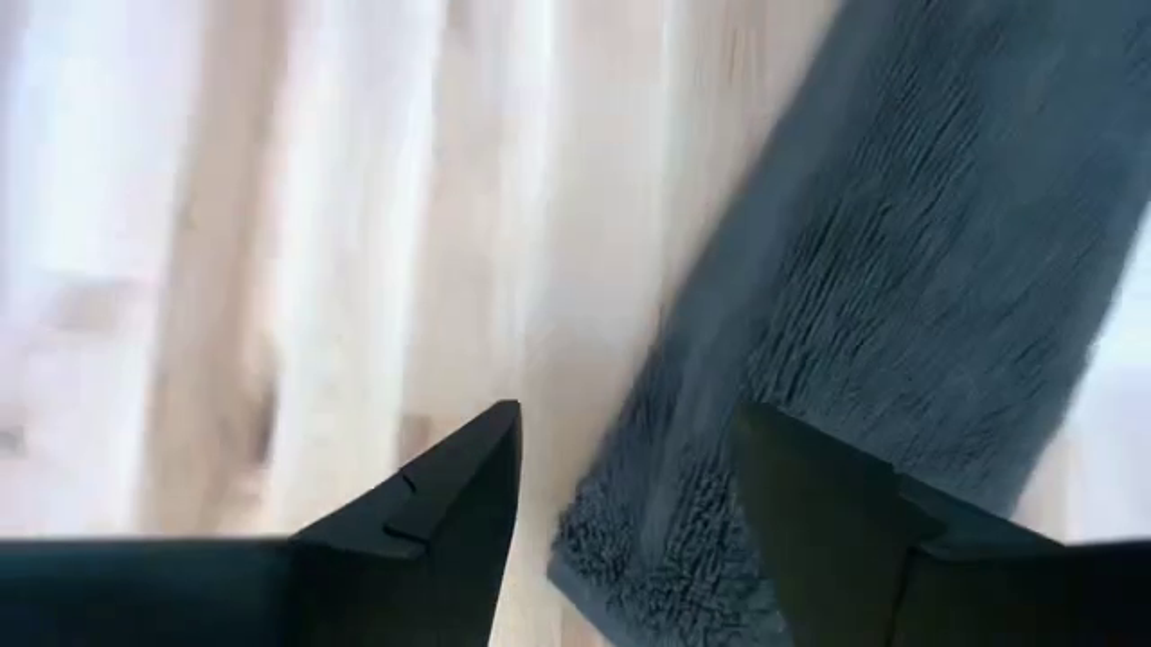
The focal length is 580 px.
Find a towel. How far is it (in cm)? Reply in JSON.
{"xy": [892, 299], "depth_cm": 23.1}
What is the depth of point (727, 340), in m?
0.227
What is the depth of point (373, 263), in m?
0.220
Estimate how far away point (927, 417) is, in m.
0.230
